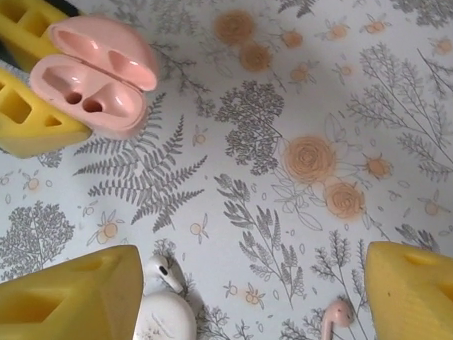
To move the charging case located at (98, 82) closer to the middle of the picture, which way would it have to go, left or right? right
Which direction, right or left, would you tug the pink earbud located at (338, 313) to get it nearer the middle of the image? left
